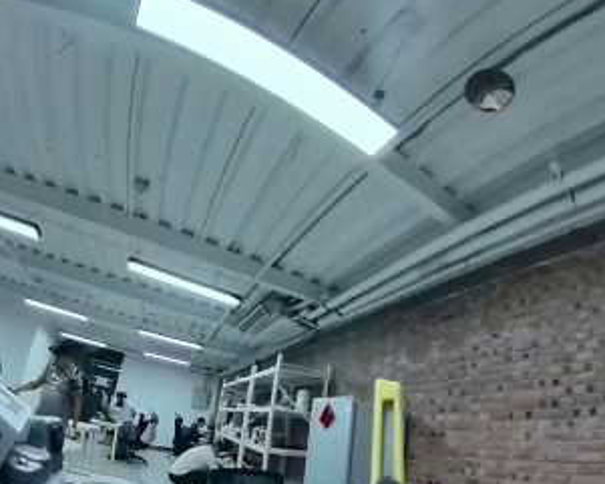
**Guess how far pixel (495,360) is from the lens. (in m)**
1.45 m

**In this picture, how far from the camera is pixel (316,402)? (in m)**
1.92 m

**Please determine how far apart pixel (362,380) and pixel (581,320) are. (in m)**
1.92 m

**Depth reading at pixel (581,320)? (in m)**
1.09 m

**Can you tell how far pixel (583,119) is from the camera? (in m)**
1.18 m

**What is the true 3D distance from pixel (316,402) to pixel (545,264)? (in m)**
1.79 m

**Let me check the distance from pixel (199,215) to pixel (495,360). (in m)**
2.54 m

